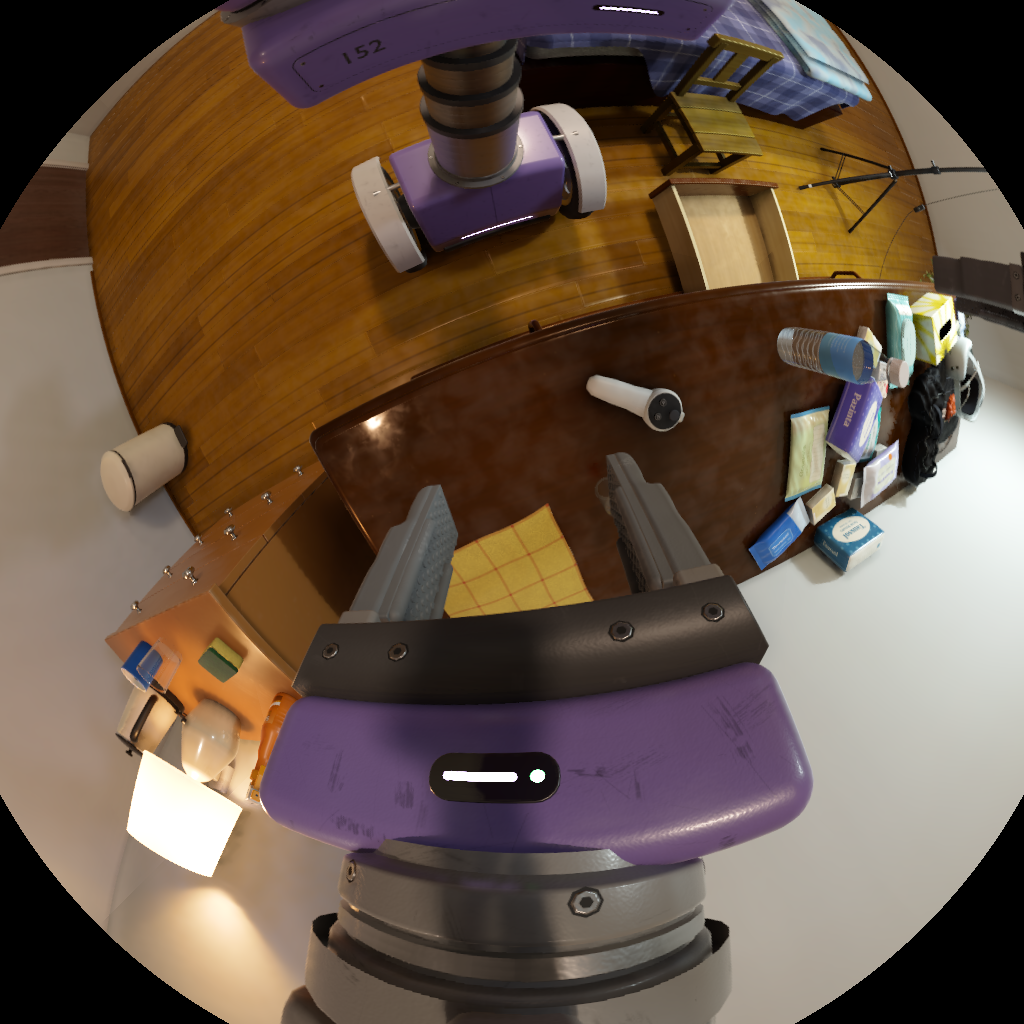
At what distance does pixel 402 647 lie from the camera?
2.55 inches

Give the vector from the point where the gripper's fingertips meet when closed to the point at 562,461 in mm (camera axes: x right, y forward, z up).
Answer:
(63, 327, 63)

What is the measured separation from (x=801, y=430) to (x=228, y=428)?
170.7cm

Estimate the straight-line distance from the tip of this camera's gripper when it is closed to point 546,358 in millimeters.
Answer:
321

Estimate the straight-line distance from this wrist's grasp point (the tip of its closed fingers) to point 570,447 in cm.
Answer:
33.6

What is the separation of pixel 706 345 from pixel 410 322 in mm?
865

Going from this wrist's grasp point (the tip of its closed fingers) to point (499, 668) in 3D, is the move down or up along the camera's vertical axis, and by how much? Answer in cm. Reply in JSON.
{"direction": "down", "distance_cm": 3.4}

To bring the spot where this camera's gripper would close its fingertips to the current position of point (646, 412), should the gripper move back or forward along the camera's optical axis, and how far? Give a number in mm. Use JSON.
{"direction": "forward", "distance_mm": 264}

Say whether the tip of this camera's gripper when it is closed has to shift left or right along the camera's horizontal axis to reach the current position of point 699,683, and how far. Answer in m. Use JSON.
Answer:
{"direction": "right", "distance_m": 0.023}

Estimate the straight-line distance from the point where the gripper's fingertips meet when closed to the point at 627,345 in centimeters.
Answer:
35.8

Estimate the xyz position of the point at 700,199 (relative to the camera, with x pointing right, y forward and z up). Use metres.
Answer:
(0.600, 0.689, 0.994)

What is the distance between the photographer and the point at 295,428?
1.066 m

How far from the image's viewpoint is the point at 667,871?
0.024m

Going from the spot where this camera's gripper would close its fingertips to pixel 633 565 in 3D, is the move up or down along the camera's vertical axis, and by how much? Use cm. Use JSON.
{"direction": "down", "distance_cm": 2.4}

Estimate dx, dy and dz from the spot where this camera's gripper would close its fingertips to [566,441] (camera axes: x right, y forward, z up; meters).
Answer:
(0.067, 0.314, 0.089)

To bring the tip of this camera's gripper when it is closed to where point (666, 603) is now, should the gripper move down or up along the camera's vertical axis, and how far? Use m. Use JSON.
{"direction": "down", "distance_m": 0.024}

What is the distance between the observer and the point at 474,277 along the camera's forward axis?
34.98 inches

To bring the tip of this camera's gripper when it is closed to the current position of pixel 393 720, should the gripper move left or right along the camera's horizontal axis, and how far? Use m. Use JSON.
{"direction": "left", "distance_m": 0.027}

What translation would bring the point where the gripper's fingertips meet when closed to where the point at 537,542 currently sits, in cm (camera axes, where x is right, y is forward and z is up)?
(3.3, 38.8, -5.4)

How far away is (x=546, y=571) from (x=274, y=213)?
1.397 metres
